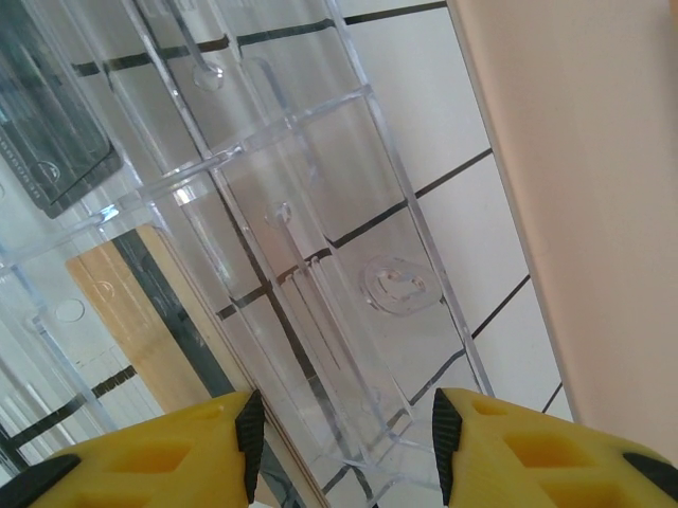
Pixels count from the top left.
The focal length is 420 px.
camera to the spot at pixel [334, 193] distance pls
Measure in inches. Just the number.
8.0
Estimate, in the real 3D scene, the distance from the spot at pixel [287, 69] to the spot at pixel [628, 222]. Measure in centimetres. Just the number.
24.9
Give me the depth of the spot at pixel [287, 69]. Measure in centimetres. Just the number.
19.1
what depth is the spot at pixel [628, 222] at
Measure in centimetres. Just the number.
28.4
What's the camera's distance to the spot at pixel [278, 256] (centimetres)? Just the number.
18.3
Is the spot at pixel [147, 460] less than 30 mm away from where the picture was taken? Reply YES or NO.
NO.
